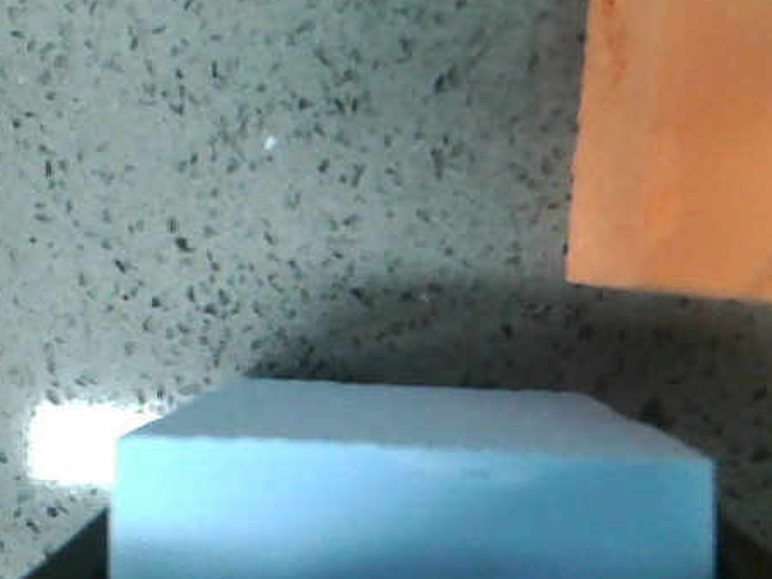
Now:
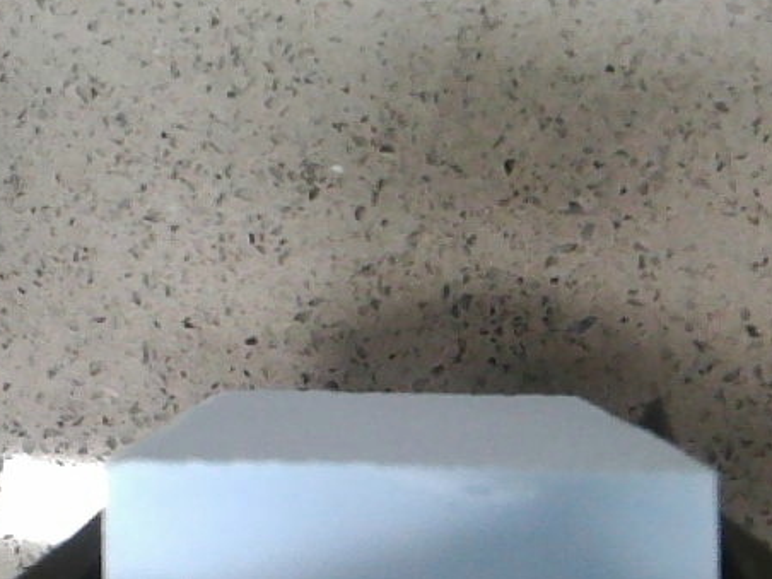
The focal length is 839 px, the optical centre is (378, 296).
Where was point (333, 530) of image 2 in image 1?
moved
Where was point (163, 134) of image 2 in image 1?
out of view
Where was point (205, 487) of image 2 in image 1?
moved
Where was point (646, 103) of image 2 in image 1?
out of view
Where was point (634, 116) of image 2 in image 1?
out of view
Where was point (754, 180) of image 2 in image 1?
[173, 57]
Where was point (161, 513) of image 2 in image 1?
moved
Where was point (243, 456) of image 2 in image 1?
moved
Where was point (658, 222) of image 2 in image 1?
[62, 117]
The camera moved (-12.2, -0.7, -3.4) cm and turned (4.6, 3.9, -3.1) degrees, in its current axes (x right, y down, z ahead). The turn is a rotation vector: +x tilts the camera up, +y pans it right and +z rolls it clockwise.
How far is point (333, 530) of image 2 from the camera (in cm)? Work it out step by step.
Match in image 1: it moved, so can't triangulate
Depth by eye ≈ 7.7 cm
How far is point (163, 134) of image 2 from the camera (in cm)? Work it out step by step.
Match in image 1: out of view, so can't triangulate
Depth by eye ≈ 17.9 cm
